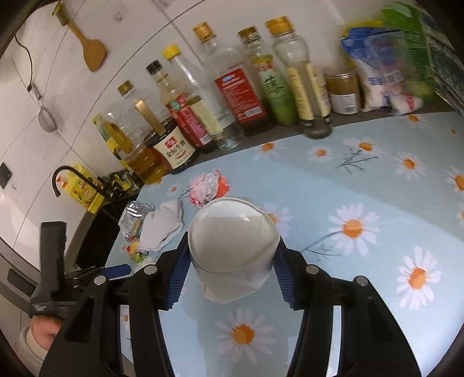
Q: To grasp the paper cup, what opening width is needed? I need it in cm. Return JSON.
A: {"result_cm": 5.8}
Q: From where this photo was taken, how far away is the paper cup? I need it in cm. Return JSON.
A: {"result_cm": 10.7}
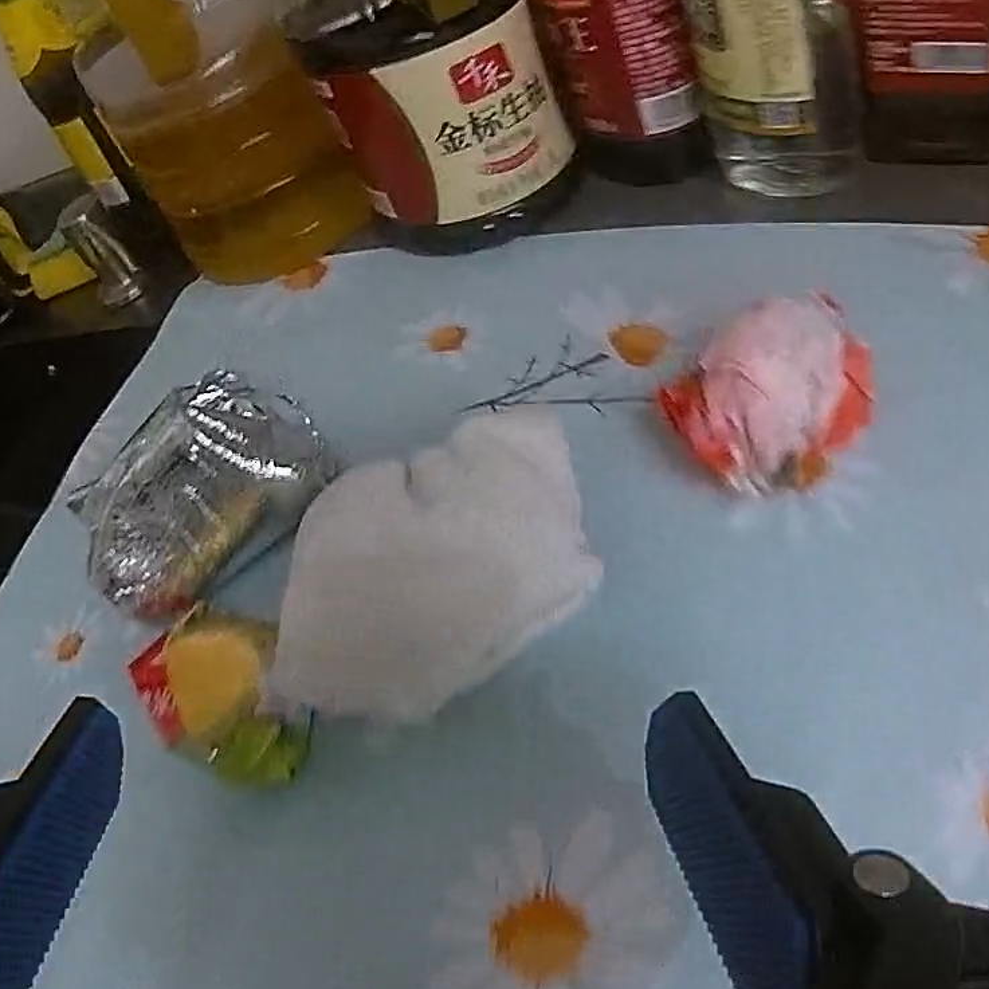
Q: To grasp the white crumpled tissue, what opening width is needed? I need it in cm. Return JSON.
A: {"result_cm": 9.2}
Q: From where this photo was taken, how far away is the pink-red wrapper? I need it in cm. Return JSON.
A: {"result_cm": 19.4}
